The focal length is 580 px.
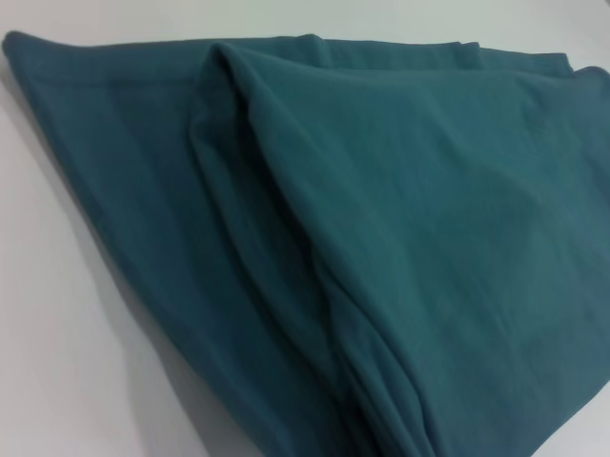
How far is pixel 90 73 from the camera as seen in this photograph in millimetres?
264

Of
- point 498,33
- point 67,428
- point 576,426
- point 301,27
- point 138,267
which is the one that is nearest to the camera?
point 67,428

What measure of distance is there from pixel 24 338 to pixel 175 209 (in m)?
0.081

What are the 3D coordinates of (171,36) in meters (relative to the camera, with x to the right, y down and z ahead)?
(-0.067, -0.103, 0.307)

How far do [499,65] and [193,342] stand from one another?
1.280 feet

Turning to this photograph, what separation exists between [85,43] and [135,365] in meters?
0.155

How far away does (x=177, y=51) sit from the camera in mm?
298

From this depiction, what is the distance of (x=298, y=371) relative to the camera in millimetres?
237

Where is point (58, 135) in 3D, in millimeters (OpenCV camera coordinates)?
(-98, -40, 239)

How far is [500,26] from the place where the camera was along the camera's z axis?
0.561m

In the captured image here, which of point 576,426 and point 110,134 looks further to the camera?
point 576,426

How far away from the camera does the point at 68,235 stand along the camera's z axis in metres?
0.223

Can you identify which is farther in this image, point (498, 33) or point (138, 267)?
point (498, 33)

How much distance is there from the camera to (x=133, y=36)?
293 millimetres

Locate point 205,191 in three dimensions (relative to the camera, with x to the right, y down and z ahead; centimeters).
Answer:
(-4.2, -1.8, 26.3)

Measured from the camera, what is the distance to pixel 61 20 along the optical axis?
27.3 cm

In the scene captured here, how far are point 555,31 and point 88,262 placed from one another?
59.5 centimetres

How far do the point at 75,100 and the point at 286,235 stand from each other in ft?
0.356

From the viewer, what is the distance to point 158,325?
0.224 metres

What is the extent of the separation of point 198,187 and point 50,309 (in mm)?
85

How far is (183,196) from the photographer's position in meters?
0.256

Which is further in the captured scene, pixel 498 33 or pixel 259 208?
pixel 498 33

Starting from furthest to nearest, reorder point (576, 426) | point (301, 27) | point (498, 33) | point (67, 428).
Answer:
point (498, 33)
point (301, 27)
point (576, 426)
point (67, 428)
